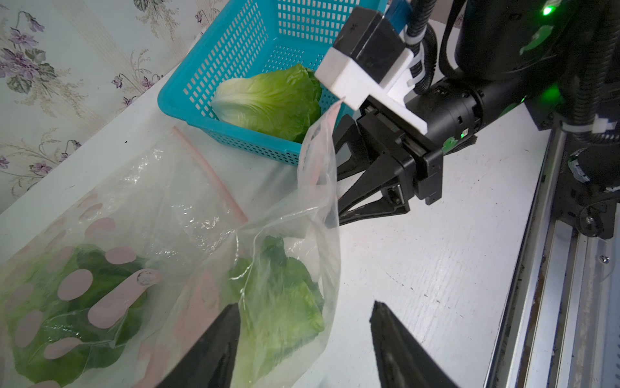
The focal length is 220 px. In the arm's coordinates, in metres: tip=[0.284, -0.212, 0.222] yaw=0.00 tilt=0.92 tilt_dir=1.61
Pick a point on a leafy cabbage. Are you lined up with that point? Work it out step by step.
Leafy cabbage: pixel (270, 102)
Spot straight below the gripper: (315, 306)
Gap right in the image ≈ -0.058 m
Gap up in the image ≈ 0.244 m
Image right, in the arm's axes = (cos(yaw), sin(yaw)) = (cos(0.00), sin(0.00)) = (1.000, 0.000)
Image up, in the arm's axes = (-sin(yaw), cos(yaw)) = (0.000, 1.000)
Move = gap right × image right + gap up × image up = -0.058 × (1.000, 0.000) + 0.244 × (0.000, 1.000) = (-0.058, 0.244) m
Goal = tip + move = (0.284, -0.212) + (-0.058, 0.244) = (0.226, 0.032) m
Length of the move = √((-0.058)² + 0.244²) = 0.251 m
Lined up (within 0.02 m)? 0.251 ≥ 0.02, so no
